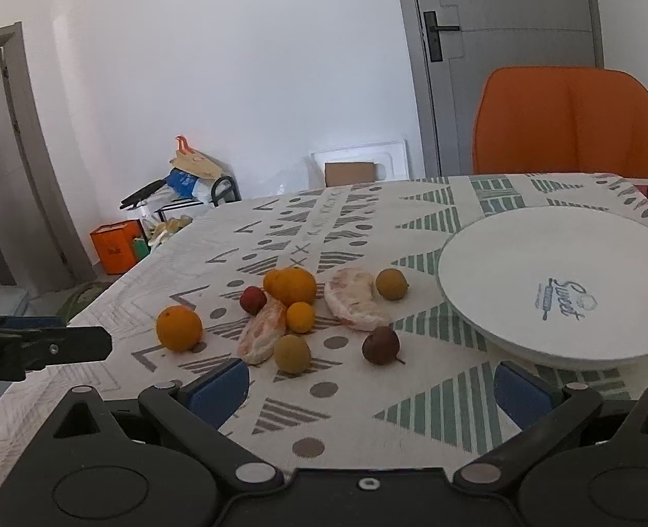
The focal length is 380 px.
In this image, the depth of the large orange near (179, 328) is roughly 311 millimeters.
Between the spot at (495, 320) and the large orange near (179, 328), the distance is 252 millimeters.
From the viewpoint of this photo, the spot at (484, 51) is 1380 millimeters away.
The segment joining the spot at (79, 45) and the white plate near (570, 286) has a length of 2829 millimeters.
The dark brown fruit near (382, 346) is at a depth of 250 millimeters.
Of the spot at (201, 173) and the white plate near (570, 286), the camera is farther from the spot at (201, 173).
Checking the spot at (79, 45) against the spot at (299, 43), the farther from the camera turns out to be the spot at (79, 45).
